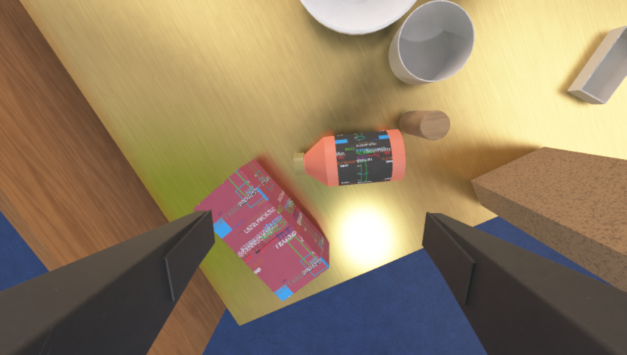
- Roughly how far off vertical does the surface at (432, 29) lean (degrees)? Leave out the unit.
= 90
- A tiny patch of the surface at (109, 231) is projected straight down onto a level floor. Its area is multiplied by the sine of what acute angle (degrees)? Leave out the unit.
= 0
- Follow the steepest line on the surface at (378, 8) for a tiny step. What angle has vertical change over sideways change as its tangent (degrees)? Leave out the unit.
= 36
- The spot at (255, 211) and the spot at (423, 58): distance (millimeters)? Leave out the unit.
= 289
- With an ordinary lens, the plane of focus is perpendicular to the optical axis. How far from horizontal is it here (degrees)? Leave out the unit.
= 14
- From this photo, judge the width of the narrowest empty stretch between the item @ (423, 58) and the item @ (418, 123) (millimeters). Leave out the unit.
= 31
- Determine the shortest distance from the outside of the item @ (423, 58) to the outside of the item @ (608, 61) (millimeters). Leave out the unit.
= 159
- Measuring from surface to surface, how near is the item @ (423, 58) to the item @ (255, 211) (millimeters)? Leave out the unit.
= 218
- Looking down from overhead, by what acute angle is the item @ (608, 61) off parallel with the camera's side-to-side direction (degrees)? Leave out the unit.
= 64
